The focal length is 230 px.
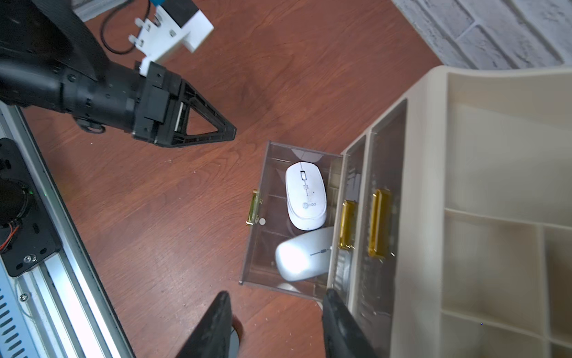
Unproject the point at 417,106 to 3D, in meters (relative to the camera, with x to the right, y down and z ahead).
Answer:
(0.091, -0.047, 0.161)

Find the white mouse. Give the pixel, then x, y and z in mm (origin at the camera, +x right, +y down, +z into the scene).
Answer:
(305, 198), at (29, 27, 346)

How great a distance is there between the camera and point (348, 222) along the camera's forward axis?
0.250 metres

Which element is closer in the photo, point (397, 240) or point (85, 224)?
point (397, 240)

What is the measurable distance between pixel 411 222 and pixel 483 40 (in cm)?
43.1

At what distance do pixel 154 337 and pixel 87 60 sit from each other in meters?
0.343

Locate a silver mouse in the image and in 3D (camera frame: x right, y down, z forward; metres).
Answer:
(303, 254), at (0.025, 0.101, 0.336)

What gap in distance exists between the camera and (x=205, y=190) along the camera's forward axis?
0.377 m

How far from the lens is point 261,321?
13.93 inches

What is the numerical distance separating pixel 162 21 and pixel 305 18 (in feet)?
1.030

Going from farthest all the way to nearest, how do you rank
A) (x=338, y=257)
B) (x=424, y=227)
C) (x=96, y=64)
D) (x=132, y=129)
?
1. (x=338, y=257)
2. (x=132, y=129)
3. (x=96, y=64)
4. (x=424, y=227)

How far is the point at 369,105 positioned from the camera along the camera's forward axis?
43.0 cm

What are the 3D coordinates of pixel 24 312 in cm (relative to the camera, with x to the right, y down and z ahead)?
(-36.8, 17.5, 32.0)

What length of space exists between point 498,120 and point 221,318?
0.674 feet

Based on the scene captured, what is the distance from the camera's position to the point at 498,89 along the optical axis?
0.492 feet

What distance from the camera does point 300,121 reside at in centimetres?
41.2

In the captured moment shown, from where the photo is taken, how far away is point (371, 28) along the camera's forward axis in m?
0.459

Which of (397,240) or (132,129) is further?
(132,129)

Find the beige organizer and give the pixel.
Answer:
(496,149)

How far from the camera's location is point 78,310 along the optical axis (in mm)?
332
